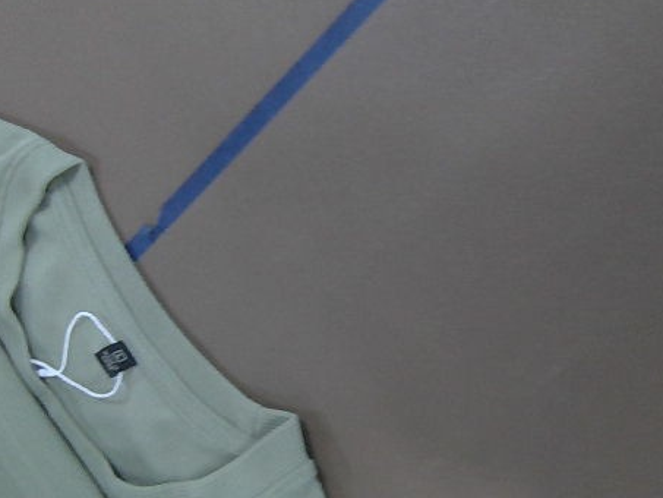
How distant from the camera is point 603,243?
0.243 meters

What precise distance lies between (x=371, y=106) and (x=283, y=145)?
42 mm

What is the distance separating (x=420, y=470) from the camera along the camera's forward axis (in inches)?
10.40

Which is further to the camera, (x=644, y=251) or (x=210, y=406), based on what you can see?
(x=210, y=406)

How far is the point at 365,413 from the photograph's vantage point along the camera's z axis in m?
0.274

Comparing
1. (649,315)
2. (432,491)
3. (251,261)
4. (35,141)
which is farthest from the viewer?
(35,141)

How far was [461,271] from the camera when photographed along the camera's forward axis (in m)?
0.263

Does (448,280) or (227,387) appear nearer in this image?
(448,280)

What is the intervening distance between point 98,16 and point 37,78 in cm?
4.6

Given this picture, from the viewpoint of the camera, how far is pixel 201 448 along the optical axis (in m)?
0.306

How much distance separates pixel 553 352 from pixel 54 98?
263 mm

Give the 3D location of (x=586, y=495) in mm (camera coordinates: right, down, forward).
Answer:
(94, 91, 241)

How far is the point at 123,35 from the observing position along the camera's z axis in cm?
32.7

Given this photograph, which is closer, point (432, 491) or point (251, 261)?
point (432, 491)

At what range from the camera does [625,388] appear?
0.237 meters

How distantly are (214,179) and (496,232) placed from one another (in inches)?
4.99

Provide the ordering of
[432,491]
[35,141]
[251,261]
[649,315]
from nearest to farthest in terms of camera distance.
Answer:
[649,315] → [432,491] → [251,261] → [35,141]

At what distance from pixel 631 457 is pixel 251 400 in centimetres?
15.6

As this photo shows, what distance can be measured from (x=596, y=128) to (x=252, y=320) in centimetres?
15.9

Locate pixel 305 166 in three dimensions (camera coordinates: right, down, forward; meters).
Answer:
(-0.011, -0.035, 0.289)

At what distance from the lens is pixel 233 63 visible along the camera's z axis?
304 mm

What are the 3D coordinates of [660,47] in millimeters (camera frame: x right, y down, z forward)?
(116, -71, 237)

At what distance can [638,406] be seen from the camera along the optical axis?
0.235 meters
